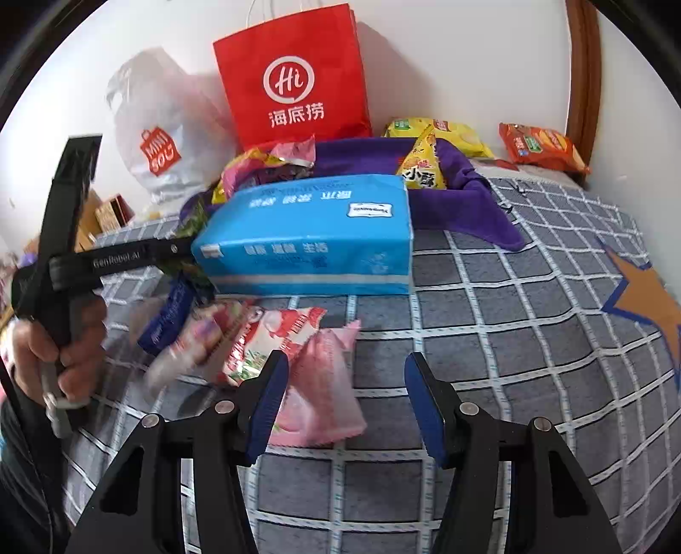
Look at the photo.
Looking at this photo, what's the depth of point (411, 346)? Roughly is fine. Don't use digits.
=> six inches
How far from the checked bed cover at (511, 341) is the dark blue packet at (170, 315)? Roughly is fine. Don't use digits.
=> nine inches
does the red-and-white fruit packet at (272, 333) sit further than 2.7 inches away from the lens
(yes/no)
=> yes
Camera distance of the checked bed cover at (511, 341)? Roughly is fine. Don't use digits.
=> six inches
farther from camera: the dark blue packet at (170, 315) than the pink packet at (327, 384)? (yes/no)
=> yes
